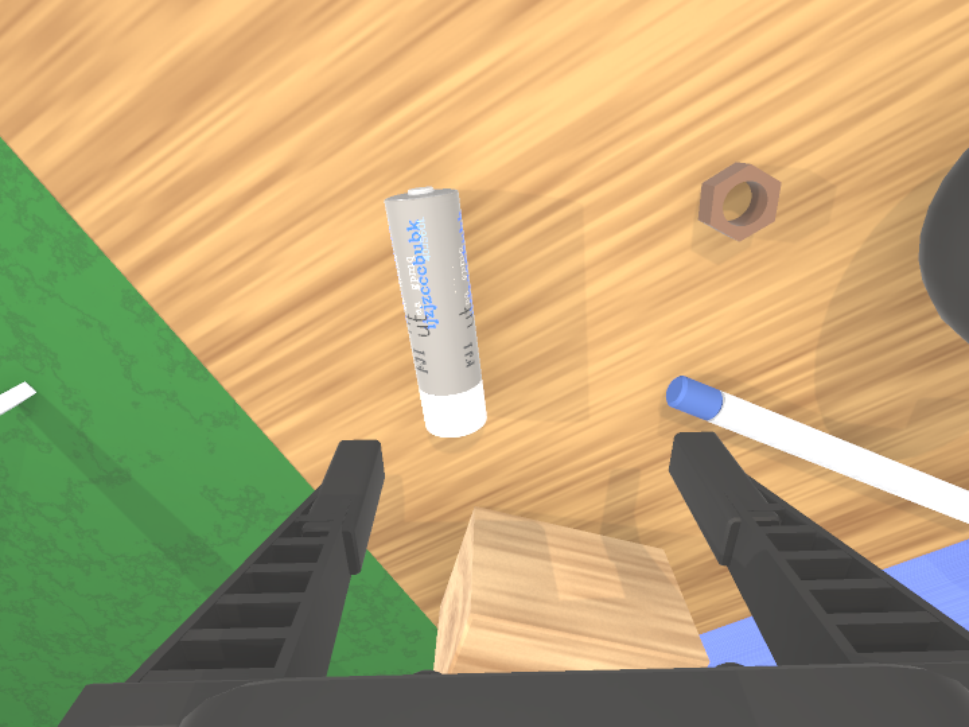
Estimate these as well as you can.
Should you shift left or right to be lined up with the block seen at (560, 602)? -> right
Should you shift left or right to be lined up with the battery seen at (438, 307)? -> left
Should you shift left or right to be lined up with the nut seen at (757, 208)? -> right
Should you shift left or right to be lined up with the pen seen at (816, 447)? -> right
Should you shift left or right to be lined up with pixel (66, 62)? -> left
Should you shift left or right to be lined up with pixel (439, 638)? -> left
